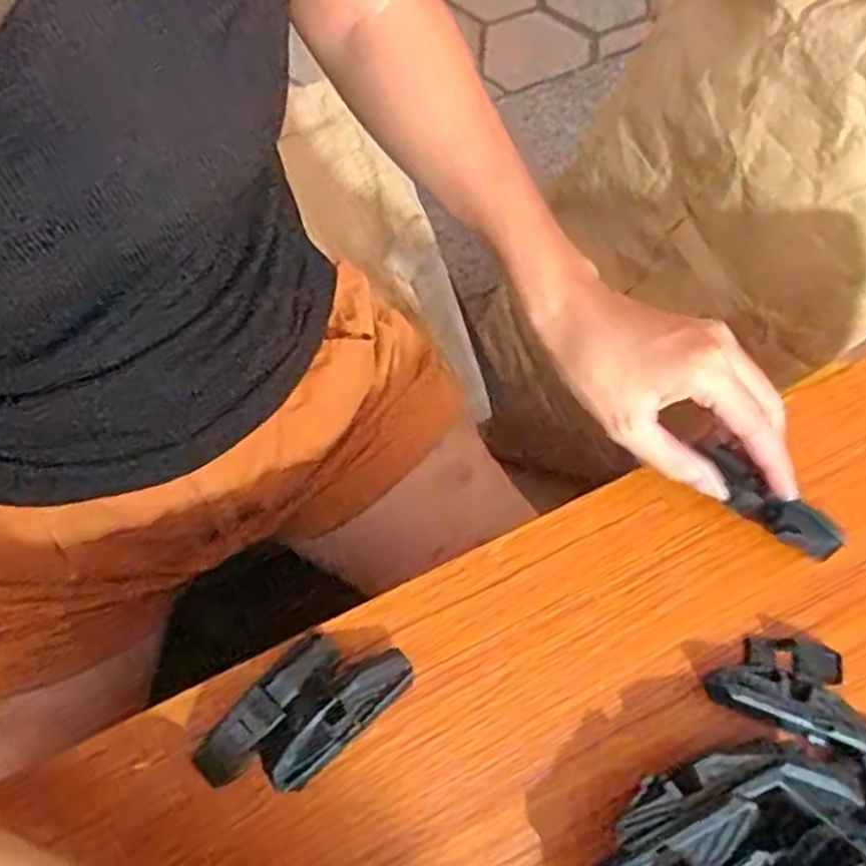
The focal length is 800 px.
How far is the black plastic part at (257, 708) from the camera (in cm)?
33.9
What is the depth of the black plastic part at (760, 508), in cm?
37.5
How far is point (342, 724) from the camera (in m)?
0.323
